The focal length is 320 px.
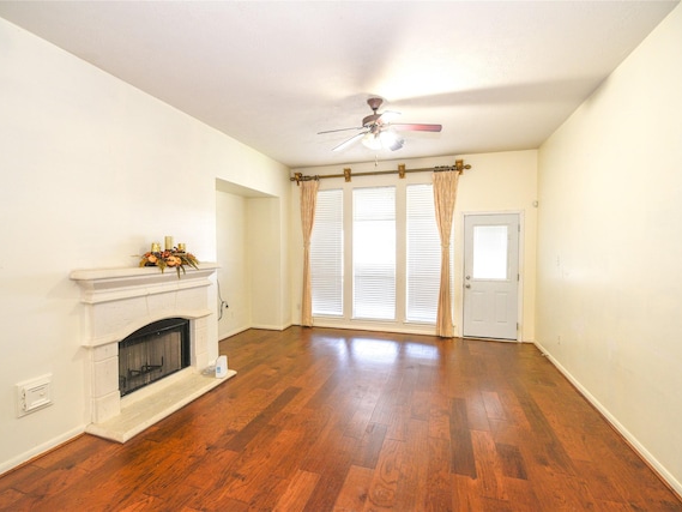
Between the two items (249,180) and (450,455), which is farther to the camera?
(249,180)

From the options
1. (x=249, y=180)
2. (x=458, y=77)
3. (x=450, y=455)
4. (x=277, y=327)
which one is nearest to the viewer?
(x=450, y=455)

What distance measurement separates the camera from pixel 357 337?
514 centimetres

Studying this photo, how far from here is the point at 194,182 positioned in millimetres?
3578

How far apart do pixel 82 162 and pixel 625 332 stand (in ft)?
14.5

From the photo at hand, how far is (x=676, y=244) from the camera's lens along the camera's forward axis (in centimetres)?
196

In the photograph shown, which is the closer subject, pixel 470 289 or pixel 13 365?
pixel 13 365

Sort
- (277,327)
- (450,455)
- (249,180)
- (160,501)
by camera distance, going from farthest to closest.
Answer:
(277,327)
(249,180)
(450,455)
(160,501)

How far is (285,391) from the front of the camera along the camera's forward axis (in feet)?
10.5

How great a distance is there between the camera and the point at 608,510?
69.2 inches

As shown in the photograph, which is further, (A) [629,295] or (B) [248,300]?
(B) [248,300]

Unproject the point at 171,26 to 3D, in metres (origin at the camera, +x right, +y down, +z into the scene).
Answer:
(-1.13, -1.53, 2.08)

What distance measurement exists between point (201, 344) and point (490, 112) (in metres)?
4.16

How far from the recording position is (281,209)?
5.54m

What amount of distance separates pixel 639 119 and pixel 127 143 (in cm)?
411

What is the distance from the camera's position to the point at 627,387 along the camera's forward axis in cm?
245

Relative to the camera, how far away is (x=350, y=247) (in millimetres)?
5614

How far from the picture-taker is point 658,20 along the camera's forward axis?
2.09m

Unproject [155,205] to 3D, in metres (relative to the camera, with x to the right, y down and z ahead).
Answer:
(-1.83, -0.49, 3.05)

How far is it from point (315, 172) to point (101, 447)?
4763 millimetres

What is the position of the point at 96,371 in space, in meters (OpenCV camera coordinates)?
(-1.93, 0.91, 2.45)

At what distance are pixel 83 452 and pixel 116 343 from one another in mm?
774

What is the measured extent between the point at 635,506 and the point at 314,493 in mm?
1798
